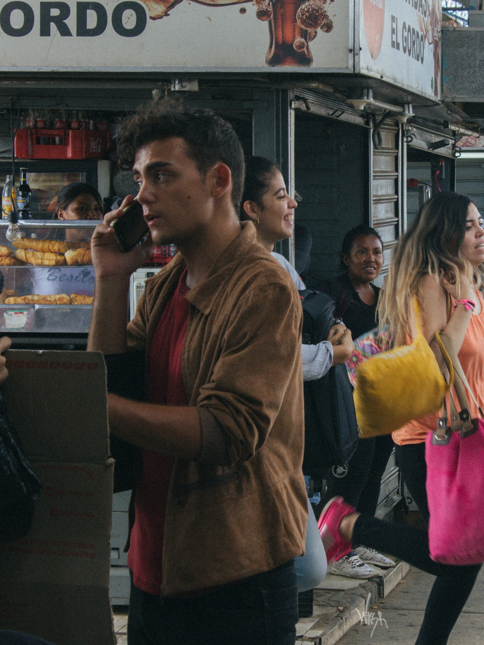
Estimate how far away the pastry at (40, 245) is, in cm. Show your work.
Endpoints: (12, 242), (68, 247)
True span ≈ 27.1 cm
Span in pixels = √((68 − 12)² + (247 − 242)²) = 56 px
Focal length ≈ 910 px
Depth = focal length × true span / span in pixels = 910 × 27.1 / 56 = 440.4 cm
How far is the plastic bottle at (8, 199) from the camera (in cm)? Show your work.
Endpoints: (7, 174), (8, 218)
True span ≈ 24.2 cm
Span in pixels = √((8 − 7)² + (218 − 174)²) = 44 px
Depth = focal length × true span / span in pixels = 910 × 24.2 / 44 = 500.5 cm
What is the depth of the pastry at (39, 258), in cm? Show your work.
Endpoints: (13, 255), (65, 261)
True span ≈ 25.2 cm
Span in pixels = √((65 − 13)² + (261 − 255)²) = 52 px
Depth = focal length × true span / span in pixels = 910 × 25.2 / 52 = 441.0 cm
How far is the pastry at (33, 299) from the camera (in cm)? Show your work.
Endpoints: (5, 298), (70, 298)
True span ≈ 31.2 cm
Span in pixels = 70 − 5 = 65 px
Depth = focal length × true span / span in pixels = 910 × 31.2 / 65 = 436.8 cm
